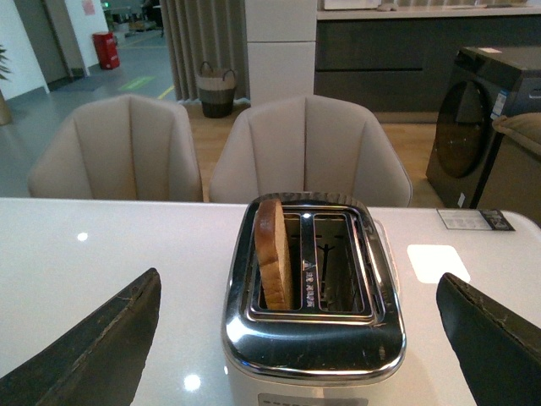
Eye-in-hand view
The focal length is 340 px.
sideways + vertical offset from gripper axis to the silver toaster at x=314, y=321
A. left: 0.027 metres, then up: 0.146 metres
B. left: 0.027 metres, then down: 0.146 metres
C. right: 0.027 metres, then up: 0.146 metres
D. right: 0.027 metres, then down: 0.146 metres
D
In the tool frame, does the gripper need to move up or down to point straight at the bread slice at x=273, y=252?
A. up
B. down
B
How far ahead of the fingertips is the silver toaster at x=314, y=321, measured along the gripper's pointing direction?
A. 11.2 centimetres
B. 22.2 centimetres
A
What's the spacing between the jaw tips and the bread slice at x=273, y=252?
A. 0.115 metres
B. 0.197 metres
B
